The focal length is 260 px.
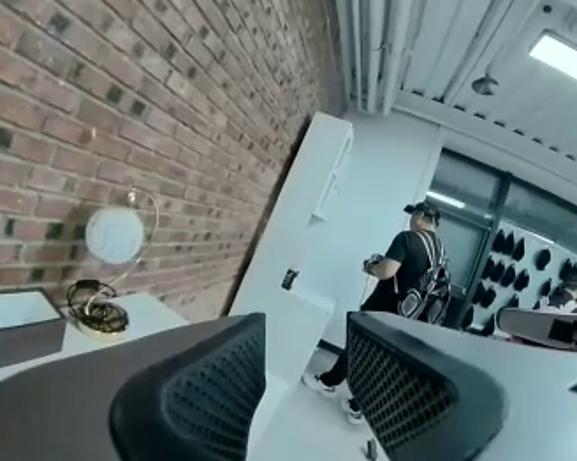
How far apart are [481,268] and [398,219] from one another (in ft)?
3.762

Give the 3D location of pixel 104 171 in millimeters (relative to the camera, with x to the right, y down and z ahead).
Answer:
(-468, -134, 592)

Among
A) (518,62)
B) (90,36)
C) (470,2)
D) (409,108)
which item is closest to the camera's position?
(90,36)

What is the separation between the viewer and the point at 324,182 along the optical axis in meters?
1.631

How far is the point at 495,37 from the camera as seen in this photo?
1264 millimetres

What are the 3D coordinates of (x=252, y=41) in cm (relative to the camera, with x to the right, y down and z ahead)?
(-14.6, -70.4, 83.8)

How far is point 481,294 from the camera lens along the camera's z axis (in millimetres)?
2604

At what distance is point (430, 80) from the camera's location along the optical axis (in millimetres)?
2164

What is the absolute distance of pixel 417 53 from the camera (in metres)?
1.877

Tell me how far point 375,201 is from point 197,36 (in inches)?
93.71

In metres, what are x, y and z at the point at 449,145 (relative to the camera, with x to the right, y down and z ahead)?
(1.871, -0.944, 2.655)

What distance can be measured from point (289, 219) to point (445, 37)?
6.214ft

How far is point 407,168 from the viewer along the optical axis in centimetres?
261.1

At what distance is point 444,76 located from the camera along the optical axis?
79.56 inches

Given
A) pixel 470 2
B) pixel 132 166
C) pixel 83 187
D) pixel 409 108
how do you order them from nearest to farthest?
pixel 83 187 → pixel 132 166 → pixel 470 2 → pixel 409 108

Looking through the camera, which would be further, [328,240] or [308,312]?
[328,240]

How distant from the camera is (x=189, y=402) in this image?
74 millimetres

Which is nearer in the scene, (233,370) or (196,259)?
(233,370)

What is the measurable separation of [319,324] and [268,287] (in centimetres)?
39.2

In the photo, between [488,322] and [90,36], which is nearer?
[90,36]

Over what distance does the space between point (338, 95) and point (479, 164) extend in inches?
76.50

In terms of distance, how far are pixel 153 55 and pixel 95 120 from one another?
220mm

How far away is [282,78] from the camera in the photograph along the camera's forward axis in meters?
1.175
